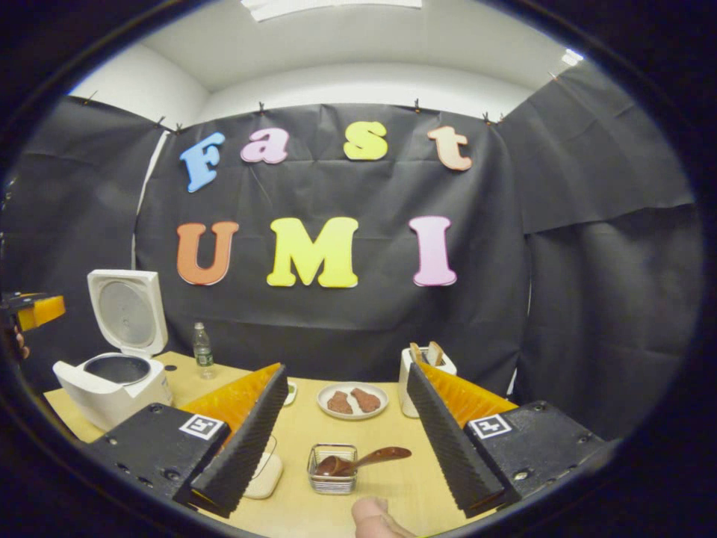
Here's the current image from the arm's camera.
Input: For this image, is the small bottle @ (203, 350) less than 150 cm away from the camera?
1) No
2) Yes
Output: 2
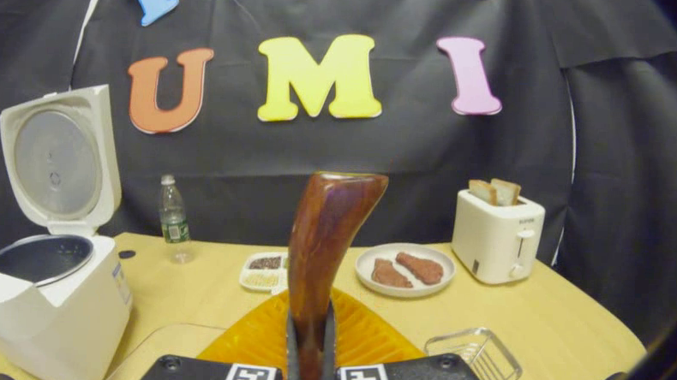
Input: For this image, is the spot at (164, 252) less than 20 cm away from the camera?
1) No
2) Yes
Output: 1
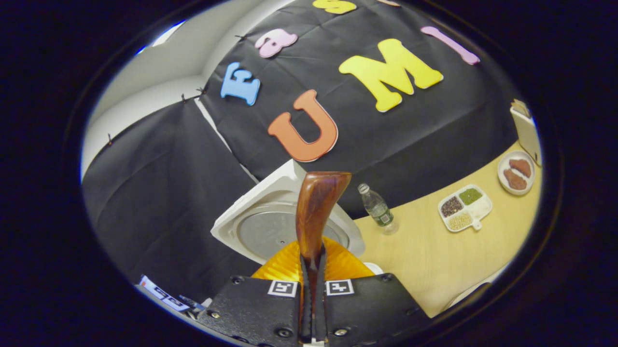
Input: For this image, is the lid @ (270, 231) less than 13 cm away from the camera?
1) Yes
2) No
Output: 2
